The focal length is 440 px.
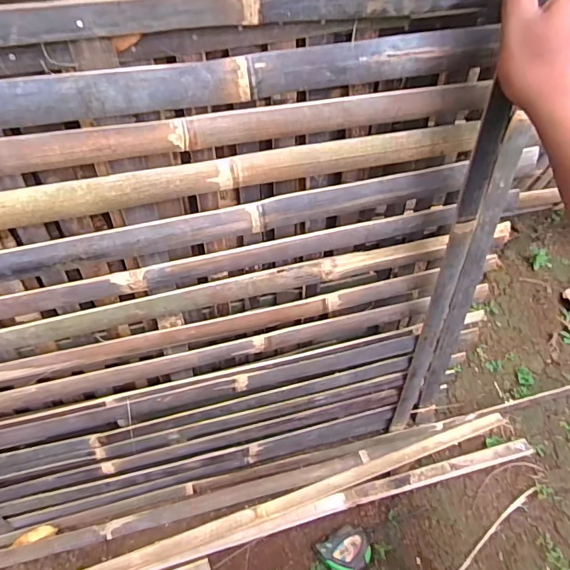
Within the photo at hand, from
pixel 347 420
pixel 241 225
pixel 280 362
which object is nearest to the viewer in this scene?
pixel 241 225

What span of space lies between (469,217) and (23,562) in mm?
812

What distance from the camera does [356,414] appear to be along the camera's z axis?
29.37 inches

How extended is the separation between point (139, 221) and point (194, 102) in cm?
12.9

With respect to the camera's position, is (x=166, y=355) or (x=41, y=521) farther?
(x=41, y=521)

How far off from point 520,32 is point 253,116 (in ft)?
0.71

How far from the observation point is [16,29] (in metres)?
0.30

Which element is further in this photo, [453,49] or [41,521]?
[41,521]

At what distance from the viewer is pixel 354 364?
63.3 centimetres

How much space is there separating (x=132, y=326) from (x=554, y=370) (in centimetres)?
85.1

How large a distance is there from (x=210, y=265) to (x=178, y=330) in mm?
106

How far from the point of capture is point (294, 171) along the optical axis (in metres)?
0.44

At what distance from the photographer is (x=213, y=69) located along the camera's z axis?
0.36 meters

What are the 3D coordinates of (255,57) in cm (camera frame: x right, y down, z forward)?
(-2.5, -18.9, 36.6)

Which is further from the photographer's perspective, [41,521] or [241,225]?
[41,521]

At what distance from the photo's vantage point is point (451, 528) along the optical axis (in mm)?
746

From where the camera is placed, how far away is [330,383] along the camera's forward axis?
0.65 meters

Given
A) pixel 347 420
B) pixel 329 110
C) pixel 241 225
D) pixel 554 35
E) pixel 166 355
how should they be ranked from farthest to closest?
pixel 347 420
pixel 166 355
pixel 241 225
pixel 329 110
pixel 554 35

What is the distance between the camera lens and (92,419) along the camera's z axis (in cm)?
54.3

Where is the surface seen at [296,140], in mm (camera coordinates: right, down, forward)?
(12, -149, 452)

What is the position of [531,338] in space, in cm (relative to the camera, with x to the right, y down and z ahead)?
(52.9, 11.7, 96.0)

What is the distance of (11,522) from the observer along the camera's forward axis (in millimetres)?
652

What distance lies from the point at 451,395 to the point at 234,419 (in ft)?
1.49
